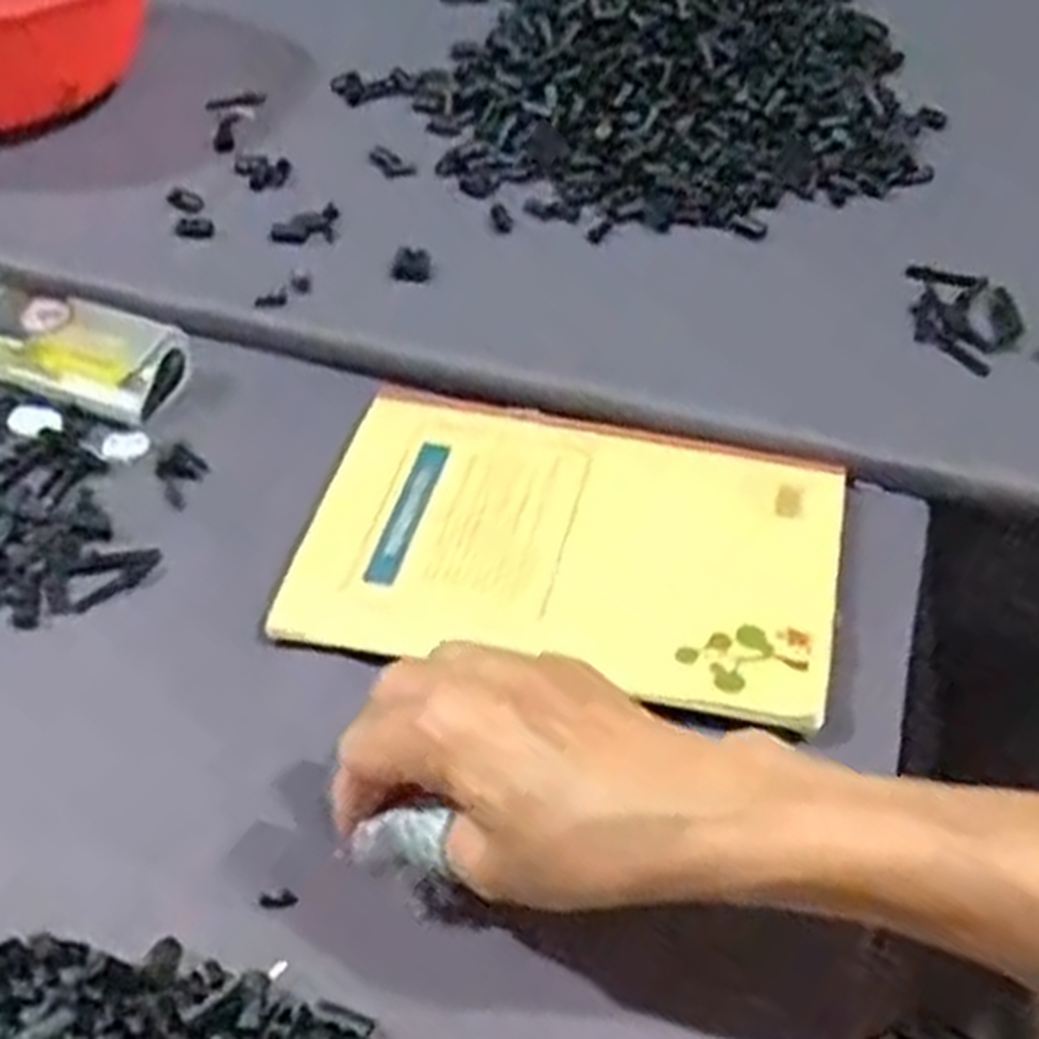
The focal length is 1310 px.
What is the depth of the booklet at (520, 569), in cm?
52.4
